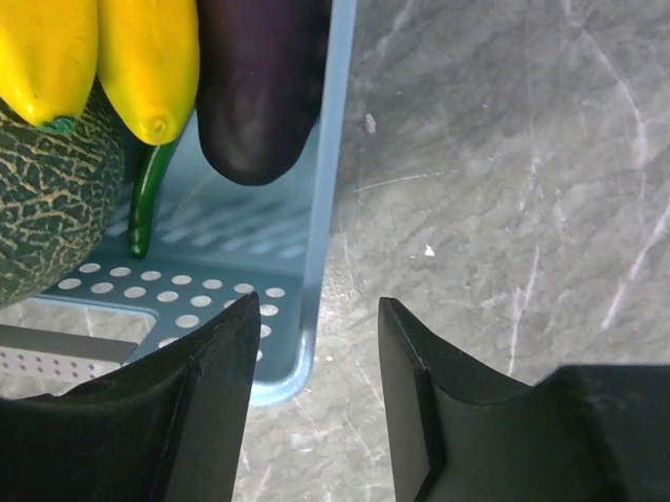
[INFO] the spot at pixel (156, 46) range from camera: 13.2 centimetres
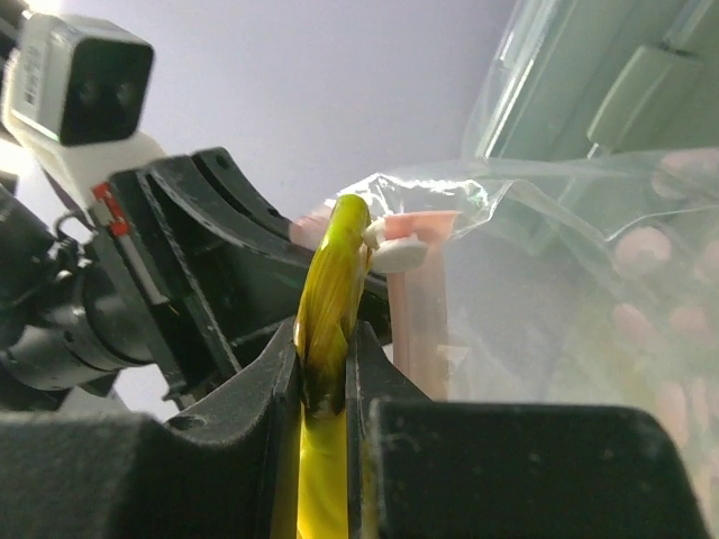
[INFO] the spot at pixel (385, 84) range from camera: 69.4 centimetres
